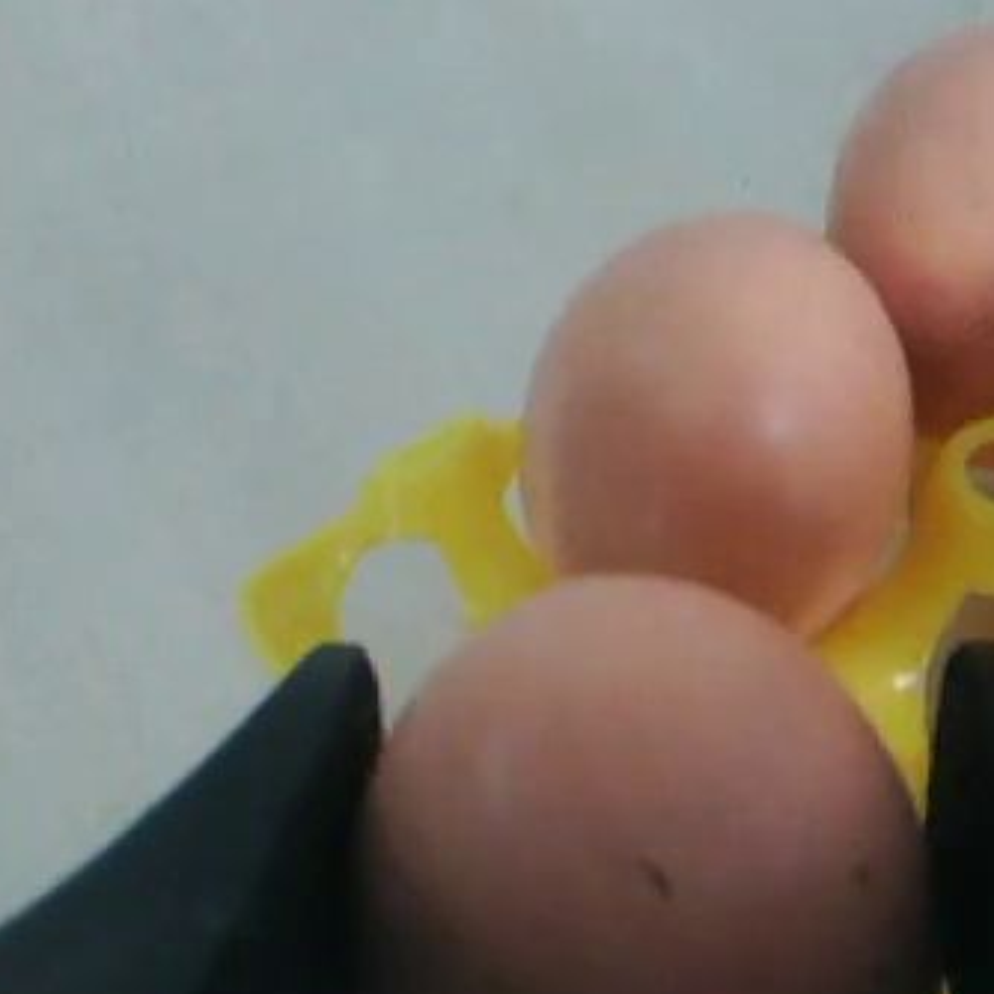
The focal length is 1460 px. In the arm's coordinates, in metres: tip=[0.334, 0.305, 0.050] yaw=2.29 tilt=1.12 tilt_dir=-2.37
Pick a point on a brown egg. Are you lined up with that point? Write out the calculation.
Brown egg: at (644, 870)
Going straight down, the gripper lands at: (667, 745)
Offset right in the image ~ 0.001 m
Offset up in the image ~ -0.021 m
Image right, in the arm's axes = (cos(yaw), sin(yaw)) = (cos(2.29), sin(2.29)) = (-0.659, 0.752)
Image up, in the arm's axes = (-sin(yaw), cos(yaw)) = (-0.752, -0.659)
Move = offset right * image right + offset up * image up = 0.001 * (-0.659, 0.752) + (-0.021) * (-0.752, -0.659) = (0.015, 0.015) m
New position = tip + move = (0.334, 0.305) + (0.015, 0.015) = (0.349, 0.320) m
Length of the move = sqrt(0.015**2 + 0.015**2) = 0.021 m
Lined up (within 0.02 m)? 0.021 >= 0.02, so no
